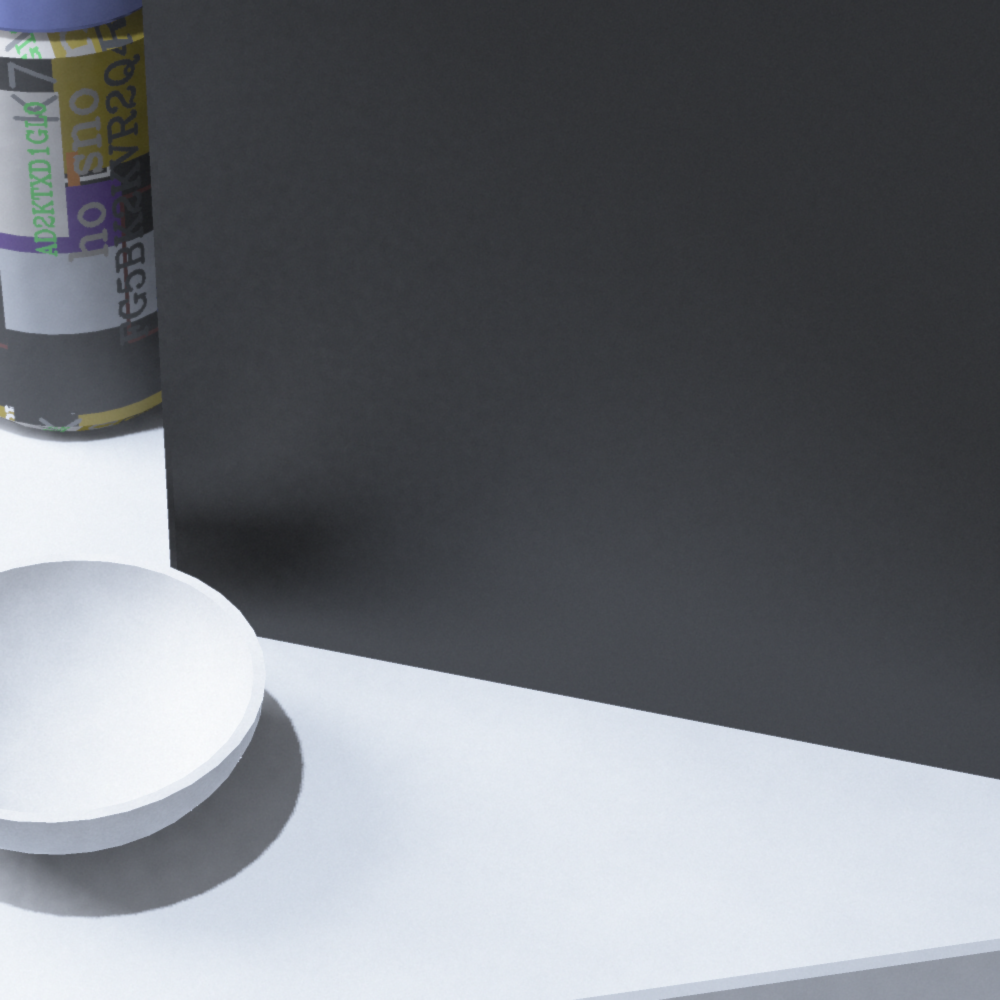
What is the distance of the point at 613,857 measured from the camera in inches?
23.84

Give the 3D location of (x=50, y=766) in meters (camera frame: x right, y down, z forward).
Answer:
(-0.113, 0.067, 0.616)

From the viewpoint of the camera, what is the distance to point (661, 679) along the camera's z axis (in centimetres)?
64.0

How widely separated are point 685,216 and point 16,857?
224 millimetres

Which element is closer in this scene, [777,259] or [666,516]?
[777,259]

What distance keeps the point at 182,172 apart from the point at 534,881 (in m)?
0.191

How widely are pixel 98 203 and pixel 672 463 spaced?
0.191 m

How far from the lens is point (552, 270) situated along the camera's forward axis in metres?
0.572

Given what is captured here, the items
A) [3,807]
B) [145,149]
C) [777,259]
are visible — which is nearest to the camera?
[777,259]

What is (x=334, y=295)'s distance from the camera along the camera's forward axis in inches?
23.25

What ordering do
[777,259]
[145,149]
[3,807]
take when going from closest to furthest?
1. [777,259]
2. [3,807]
3. [145,149]

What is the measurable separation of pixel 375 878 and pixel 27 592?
0.122 meters

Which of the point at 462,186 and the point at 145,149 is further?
the point at 145,149

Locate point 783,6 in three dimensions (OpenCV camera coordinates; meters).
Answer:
(0.060, -0.104, 0.519)

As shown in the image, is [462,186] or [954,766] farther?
[954,766]

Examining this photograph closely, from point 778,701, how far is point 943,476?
8.6 cm

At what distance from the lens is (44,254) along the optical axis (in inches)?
27.08

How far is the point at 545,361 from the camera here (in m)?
0.588

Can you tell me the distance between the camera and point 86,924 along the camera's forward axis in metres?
0.581

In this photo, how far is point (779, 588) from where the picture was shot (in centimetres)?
61.3

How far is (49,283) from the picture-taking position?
69.4 cm

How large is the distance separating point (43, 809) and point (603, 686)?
0.487ft

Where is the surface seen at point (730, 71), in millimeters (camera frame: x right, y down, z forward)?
(50, -93, 531)
